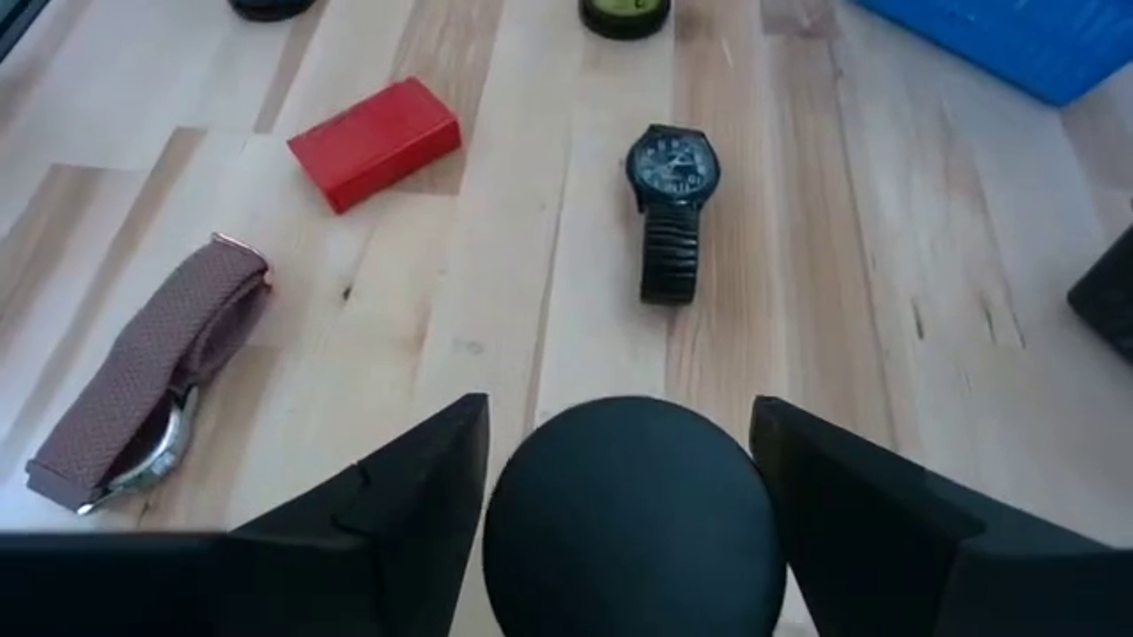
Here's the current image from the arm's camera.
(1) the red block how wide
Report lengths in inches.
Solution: 1.4
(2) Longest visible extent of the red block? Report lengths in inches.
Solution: 2.4
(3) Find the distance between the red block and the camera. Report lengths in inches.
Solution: 9.1
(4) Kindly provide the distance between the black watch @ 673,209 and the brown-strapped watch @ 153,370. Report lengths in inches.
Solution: 7.2
